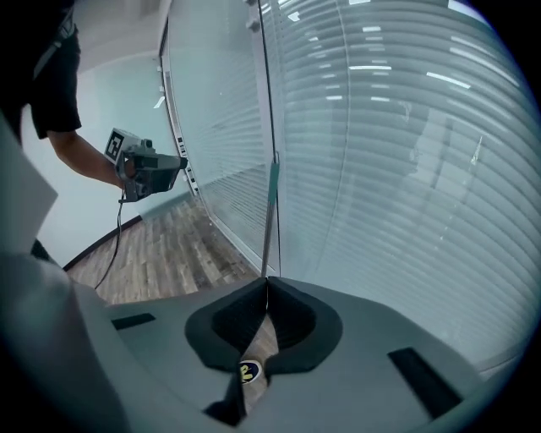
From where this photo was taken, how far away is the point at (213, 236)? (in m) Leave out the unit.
1.215
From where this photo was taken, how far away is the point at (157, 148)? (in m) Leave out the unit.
1.404
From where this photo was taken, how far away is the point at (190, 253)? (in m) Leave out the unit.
1.038
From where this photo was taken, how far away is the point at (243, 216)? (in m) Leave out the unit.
0.732
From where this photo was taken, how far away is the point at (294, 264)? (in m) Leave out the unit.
0.534
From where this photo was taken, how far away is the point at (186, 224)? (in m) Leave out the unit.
1.389
